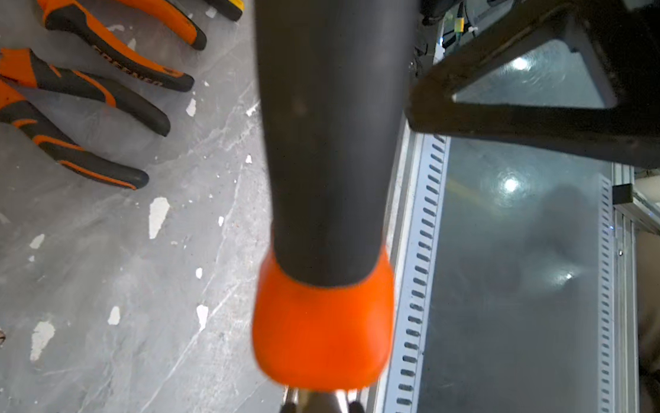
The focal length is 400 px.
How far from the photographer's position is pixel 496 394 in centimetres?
43.3

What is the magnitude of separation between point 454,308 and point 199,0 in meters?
0.351

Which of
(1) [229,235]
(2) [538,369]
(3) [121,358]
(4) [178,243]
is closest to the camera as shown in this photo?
(3) [121,358]

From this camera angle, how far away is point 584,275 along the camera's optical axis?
0.570m

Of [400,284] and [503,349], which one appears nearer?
[400,284]

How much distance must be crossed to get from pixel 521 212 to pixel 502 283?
9.2 cm

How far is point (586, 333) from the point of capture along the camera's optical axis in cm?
55.3

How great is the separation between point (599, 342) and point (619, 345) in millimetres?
61

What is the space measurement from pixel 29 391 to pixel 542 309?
51.4 cm

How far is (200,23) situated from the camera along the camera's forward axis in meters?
0.291

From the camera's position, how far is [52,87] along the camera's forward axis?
0.222 metres

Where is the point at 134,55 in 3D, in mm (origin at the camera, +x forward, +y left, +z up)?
(245, 124, 90)

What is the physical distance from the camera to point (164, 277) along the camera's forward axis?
0.847 ft

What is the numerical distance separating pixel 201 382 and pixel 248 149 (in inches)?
6.26

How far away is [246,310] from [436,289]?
0.653 feet

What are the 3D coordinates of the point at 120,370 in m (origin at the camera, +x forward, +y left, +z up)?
(0.238, 0.128, -0.094)

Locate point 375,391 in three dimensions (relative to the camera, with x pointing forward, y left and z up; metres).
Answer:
(0.341, -0.038, -0.147)

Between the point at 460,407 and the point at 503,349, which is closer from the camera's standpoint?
the point at 460,407

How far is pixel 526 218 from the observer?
50.6 centimetres

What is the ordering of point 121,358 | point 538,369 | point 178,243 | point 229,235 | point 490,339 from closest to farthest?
point 121,358 → point 178,243 → point 229,235 → point 490,339 → point 538,369

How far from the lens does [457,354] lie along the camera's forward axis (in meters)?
0.406

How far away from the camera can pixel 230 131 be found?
0.972 ft
